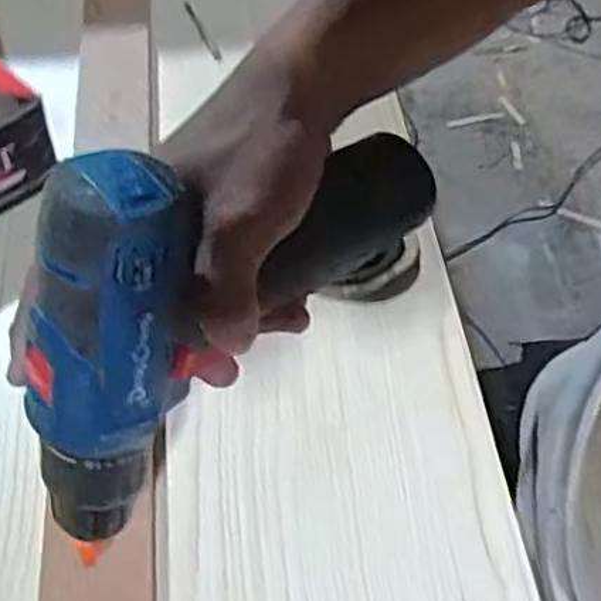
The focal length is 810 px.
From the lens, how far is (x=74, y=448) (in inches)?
11.71

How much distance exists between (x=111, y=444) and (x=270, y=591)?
0.641 ft

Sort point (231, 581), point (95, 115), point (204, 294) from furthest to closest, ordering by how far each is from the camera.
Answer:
1. point (95, 115)
2. point (231, 581)
3. point (204, 294)

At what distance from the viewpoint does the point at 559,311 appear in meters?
1.55

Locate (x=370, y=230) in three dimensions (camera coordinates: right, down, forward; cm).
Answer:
(2.9, -2.9, 34.6)

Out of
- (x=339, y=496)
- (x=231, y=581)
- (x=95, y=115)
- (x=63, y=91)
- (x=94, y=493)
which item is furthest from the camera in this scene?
(x=63, y=91)

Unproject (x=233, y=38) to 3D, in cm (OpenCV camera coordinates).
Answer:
(-9.9, -37.9, 117.2)

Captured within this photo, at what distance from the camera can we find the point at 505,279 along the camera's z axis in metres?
1.61

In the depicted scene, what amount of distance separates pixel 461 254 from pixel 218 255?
140.1 centimetres

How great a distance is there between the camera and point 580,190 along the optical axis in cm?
177.5

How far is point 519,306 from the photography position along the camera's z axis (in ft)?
5.12

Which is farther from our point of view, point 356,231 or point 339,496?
point 339,496

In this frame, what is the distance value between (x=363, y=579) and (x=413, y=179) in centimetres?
25.0

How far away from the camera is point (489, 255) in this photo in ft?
5.39

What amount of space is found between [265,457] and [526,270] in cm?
123.1

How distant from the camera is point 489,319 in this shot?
152.3 cm

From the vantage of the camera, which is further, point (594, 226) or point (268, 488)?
point (594, 226)

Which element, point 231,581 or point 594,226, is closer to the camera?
point 231,581

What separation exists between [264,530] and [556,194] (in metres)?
1.44

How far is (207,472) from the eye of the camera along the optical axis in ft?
1.55

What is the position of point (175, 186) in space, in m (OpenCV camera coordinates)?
(-0.041, -0.037, 0.258)

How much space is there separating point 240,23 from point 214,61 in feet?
1.59

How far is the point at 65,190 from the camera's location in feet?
0.80
